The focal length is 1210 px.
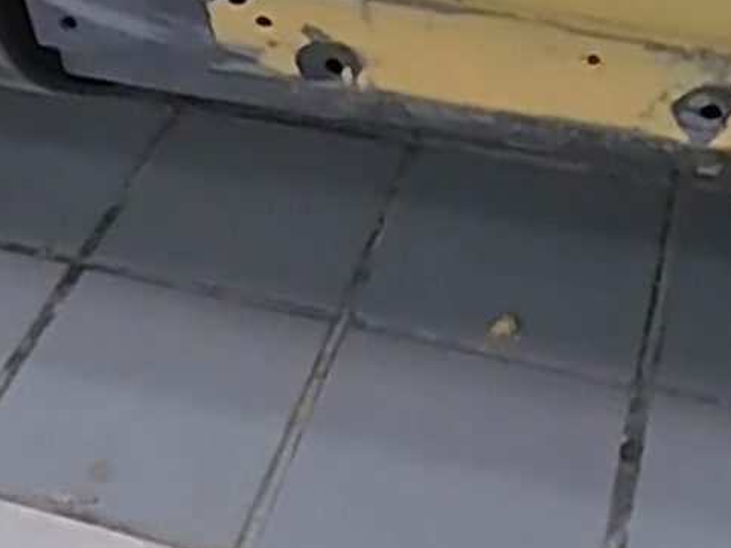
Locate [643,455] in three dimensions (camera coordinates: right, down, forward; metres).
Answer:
(0.177, 0.117, 0.797)

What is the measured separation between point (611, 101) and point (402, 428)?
36.3cm

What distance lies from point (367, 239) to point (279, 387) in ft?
0.531

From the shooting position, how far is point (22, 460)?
0.786 meters

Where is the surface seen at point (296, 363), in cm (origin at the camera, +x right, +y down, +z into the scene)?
(-4.9, 6.2, 84.8)

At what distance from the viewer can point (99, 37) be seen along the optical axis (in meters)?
0.551

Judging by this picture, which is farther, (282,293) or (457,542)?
(282,293)

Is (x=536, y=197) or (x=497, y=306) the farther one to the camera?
(x=536, y=197)

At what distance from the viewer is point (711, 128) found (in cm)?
50.3

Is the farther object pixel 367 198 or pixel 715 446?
pixel 367 198

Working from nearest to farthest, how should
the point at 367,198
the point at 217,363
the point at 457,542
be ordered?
the point at 457,542, the point at 217,363, the point at 367,198

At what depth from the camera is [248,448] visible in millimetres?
796

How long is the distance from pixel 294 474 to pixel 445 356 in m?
0.142

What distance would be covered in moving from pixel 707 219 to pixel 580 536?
313 millimetres

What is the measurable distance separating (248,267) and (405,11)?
1.478ft

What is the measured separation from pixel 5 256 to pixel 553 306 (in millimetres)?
418

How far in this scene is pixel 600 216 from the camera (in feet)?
3.131

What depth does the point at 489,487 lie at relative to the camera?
30.54 inches

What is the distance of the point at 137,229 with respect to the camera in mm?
953

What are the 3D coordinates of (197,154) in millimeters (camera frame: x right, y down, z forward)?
(-143, -101, 1020)

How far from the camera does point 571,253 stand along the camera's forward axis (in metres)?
0.925

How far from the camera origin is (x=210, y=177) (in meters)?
1.003

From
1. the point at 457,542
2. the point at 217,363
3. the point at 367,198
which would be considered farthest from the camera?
the point at 367,198
